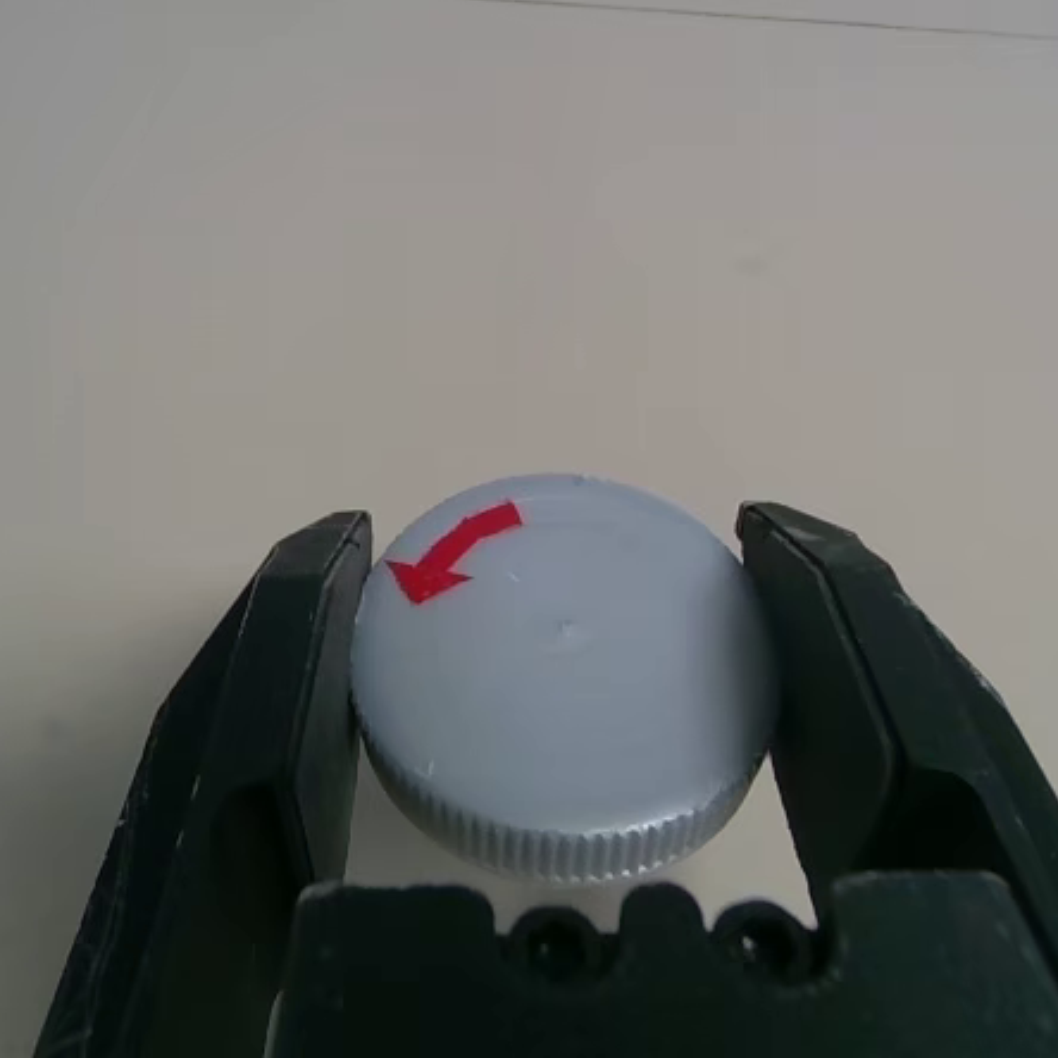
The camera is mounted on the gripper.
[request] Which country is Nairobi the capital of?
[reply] Kenya
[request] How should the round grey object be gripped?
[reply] Firmly, by its ridged sides.
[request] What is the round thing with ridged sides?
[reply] It looks like a grey screw cap or lid.
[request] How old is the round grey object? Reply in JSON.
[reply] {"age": null, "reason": "cannot tell from the photo"}
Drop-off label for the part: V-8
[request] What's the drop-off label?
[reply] V-8
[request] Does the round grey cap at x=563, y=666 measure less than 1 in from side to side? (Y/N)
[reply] N
